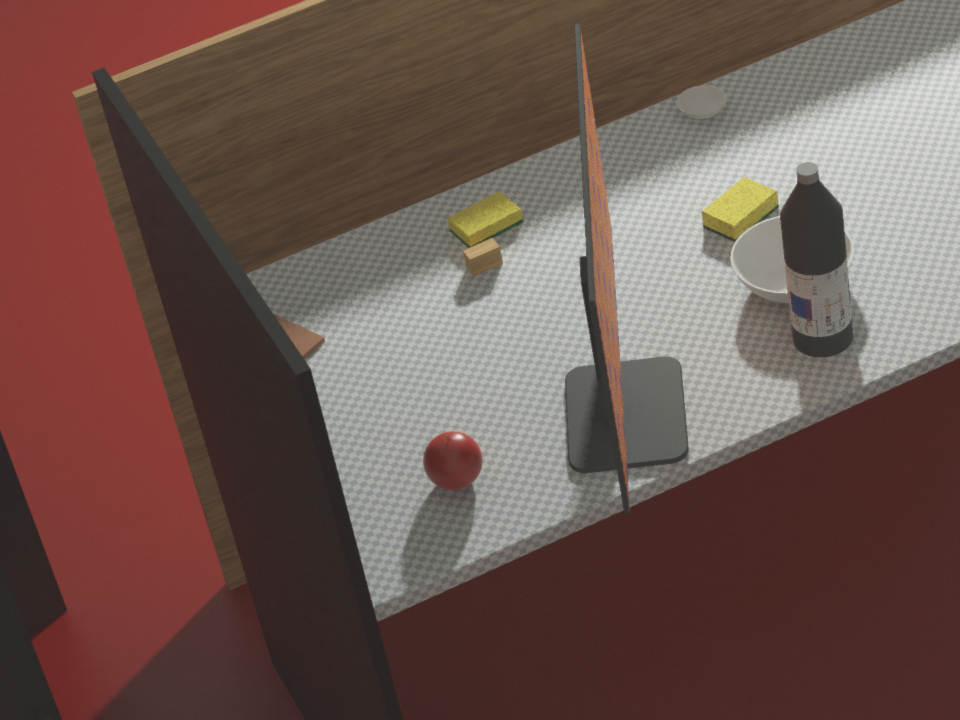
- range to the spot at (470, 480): 3.75 m.
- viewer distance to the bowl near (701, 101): 4.36 m.
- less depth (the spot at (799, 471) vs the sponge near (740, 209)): The sponge near (740, 209).
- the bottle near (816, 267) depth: 3.75 m.
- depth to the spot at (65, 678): 4.79 m.
